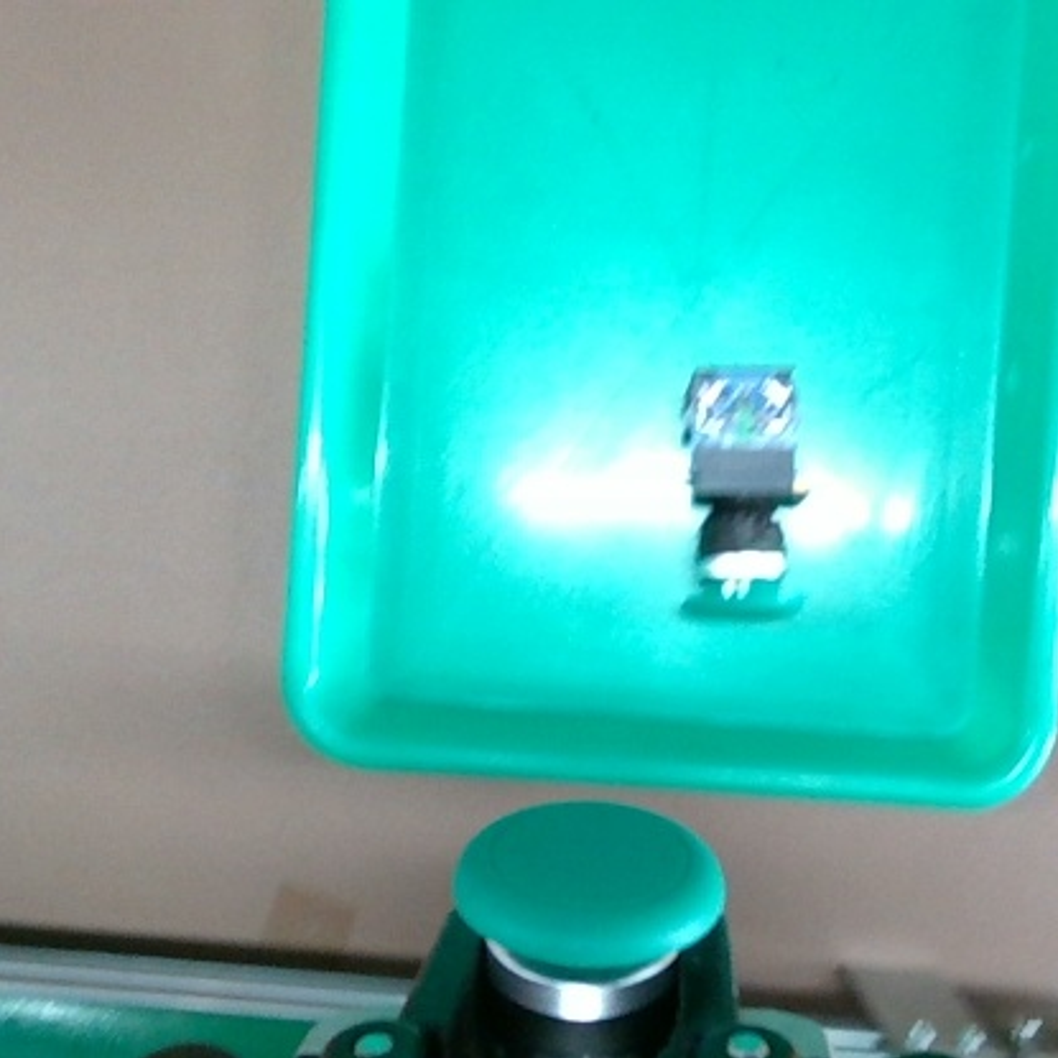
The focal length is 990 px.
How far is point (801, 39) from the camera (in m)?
0.338
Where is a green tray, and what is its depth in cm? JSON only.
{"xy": [585, 202], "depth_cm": 34.0}
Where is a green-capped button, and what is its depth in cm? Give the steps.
Position in the image: (590, 891)
Edges: (455, 889), (722, 889)
Apparent size = 722 − 455 = 267 px
True size ≈ 3.6 cm
Depth = focal length × true size / apparent size = 990 × 3.6 / 267 = 13.3 cm
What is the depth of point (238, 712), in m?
0.344
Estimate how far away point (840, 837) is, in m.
0.346
